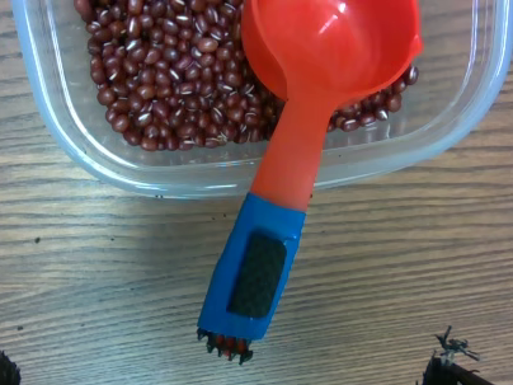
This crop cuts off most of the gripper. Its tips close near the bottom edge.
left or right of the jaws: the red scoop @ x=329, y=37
Right.
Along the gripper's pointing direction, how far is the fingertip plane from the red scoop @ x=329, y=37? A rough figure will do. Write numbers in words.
Eighty-five millimetres.
